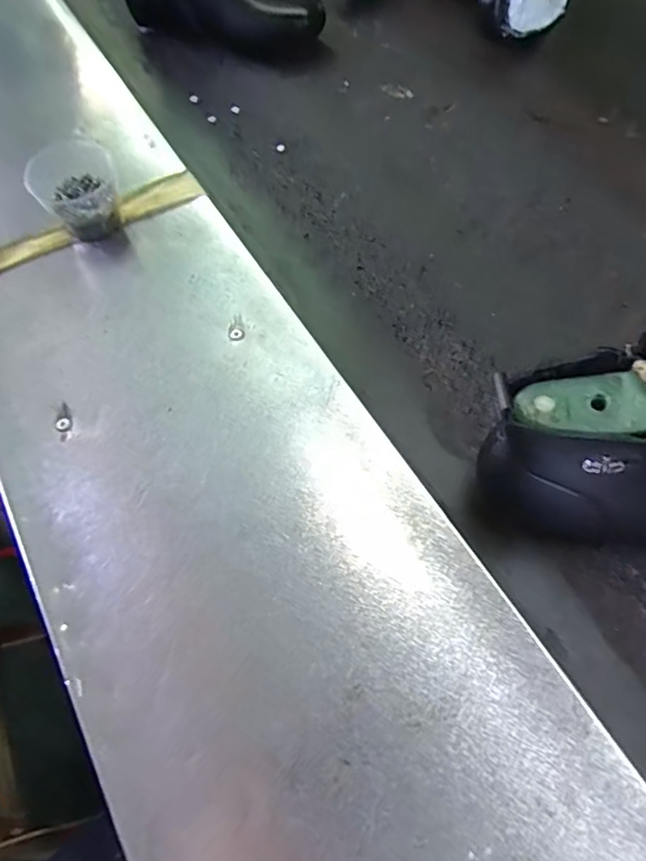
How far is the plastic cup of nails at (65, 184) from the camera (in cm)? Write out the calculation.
Opposite edges: (80, 139), (80, 241)
Actual size ≈ 8.3 cm
Apparent size = 241 - 139 = 102 px
Focal length ≈ 550 px
Distance = focal length * actual size / apparent size = 550 * 8.3 / 102 = 44.8 cm
